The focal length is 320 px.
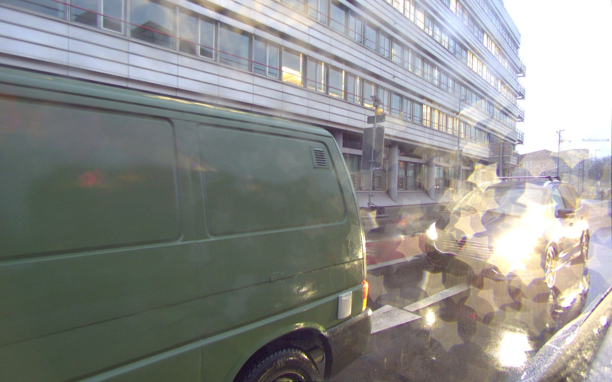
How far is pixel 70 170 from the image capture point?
102cm

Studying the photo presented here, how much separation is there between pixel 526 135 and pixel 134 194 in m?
57.5

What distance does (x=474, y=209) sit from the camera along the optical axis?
6.18 meters

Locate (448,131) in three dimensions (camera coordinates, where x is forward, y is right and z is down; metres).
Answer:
(25.49, 11.78, -4.35)

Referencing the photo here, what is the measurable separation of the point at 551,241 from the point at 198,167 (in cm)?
536

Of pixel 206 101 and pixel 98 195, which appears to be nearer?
pixel 98 195

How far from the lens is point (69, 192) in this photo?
1.11m

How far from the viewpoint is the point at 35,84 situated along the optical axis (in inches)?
41.7

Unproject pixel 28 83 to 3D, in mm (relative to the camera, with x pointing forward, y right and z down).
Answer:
(1094, -946, -346)

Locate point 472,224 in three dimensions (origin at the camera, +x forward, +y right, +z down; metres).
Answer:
(5.08, 2.74, 0.58)

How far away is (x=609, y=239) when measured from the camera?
9676 millimetres

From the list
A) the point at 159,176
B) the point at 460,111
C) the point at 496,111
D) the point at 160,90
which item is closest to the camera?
the point at 159,176

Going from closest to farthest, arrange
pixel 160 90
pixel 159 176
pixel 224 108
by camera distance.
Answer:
1. pixel 159 176
2. pixel 160 90
3. pixel 224 108

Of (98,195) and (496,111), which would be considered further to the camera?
(496,111)

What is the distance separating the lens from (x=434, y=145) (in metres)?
24.4

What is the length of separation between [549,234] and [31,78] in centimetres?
604

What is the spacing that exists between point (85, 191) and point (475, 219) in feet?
18.1

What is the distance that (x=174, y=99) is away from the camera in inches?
57.0

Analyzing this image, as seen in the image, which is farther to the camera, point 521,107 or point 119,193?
point 521,107

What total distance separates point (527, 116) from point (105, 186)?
190ft

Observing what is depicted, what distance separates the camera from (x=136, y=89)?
1.36 m

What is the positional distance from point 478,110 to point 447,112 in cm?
697

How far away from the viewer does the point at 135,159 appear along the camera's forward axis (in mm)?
1165
